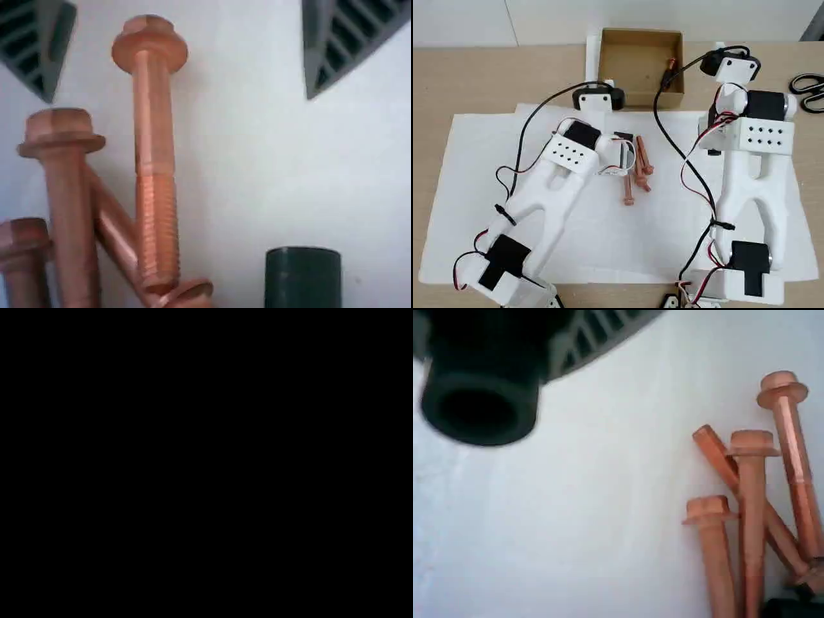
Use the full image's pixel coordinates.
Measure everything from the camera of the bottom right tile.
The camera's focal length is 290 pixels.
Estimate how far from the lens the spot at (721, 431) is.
About 23.2 centimetres.
